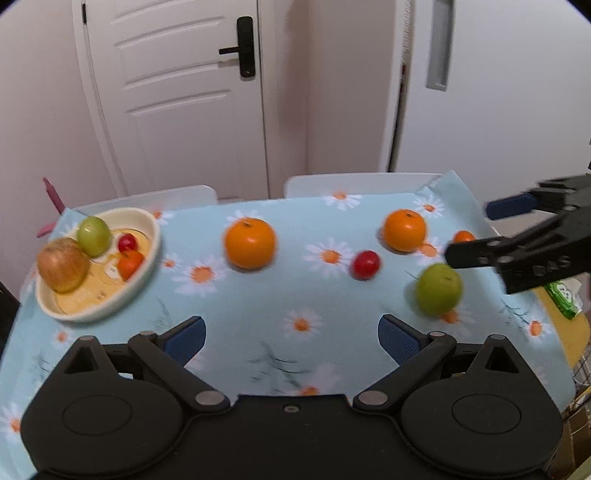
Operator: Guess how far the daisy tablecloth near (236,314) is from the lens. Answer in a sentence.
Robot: The daisy tablecloth near (236,314) has a depth from the camera of 26.6 centimetres.
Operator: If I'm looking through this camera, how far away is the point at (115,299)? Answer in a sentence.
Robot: Measured from the camera, the point at (115,299) is 23.6 centimetres away.
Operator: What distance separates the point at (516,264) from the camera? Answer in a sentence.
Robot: The distance between the lens and the point at (516,264) is 11.2 centimetres.
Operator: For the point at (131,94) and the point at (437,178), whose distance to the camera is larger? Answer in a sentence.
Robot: From the camera's viewpoint, the farther of the point at (131,94) and the point at (437,178) is the point at (131,94).
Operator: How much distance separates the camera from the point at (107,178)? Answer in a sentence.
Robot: By my estimate, the point at (107,178) is 114.2 centimetres from the camera.
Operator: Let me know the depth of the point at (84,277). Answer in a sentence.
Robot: The image puts the point at (84,277) at a depth of 28.4 centimetres.
